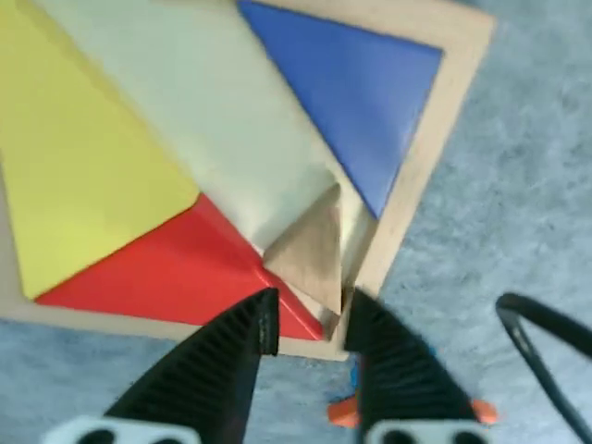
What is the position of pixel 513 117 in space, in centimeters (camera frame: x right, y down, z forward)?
(5.8, -2.9, 11.6)

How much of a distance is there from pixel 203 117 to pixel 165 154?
1.4 cm

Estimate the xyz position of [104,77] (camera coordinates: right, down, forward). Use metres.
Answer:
(-0.049, -0.035, 0.102)

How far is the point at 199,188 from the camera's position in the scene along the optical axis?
0.122 m

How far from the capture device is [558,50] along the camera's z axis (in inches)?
4.20

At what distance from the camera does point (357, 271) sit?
0.134 metres

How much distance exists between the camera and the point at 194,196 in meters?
0.118

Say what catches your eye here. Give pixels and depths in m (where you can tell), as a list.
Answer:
- red triangle [177, 263]: 0.127 m
- small tan triangle [310, 250]: 0.125 m
- blue triangle [356, 87]: 0.102 m
- black cable [561, 326]

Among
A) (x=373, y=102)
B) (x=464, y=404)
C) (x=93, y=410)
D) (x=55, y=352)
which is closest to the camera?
(x=464, y=404)

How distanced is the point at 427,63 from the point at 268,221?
0.206ft

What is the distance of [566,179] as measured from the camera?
12.8 cm

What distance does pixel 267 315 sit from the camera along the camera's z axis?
113 millimetres

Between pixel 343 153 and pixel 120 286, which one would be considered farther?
pixel 120 286

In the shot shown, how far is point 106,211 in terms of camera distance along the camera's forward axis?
11.7cm

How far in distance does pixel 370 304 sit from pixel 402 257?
0.111 feet

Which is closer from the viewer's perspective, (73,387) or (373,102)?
(373,102)

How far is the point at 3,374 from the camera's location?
0.166m

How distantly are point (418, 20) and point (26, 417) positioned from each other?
0.217 metres
